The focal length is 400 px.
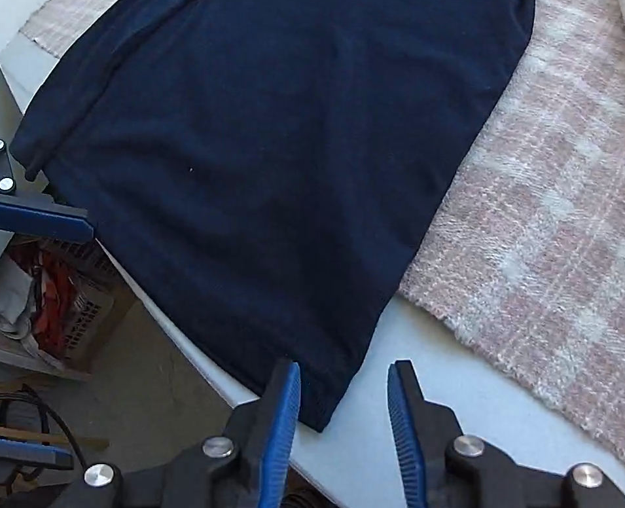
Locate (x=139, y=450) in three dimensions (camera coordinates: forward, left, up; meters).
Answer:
(0.998, 0.515, -0.566)

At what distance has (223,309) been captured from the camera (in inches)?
7.43

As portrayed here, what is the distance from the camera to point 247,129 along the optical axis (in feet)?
0.733

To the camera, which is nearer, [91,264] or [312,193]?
[312,193]

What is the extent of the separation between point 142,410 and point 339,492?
3.540 feet

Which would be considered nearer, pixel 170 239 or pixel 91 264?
pixel 170 239

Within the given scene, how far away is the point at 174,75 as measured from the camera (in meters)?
0.263

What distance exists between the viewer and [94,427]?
3.531ft

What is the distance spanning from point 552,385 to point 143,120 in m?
0.286

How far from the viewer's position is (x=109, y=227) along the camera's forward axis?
0.231 meters

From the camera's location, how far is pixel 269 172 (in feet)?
0.686

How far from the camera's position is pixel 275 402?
0.098 metres

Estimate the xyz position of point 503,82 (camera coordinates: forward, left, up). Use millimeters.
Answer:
(195, -106, 98)

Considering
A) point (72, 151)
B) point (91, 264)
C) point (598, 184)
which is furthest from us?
point (91, 264)

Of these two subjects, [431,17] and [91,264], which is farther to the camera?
[91,264]

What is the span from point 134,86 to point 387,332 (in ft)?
0.856

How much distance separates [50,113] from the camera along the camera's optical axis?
0.299 m

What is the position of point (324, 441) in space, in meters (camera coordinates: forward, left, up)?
(0.160, -0.004, -0.080)

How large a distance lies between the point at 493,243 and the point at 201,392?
38.83 inches

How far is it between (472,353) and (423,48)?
0.172m

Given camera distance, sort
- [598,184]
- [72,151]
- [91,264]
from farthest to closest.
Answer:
[91,264]
[72,151]
[598,184]

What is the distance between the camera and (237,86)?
237mm

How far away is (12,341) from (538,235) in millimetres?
1255
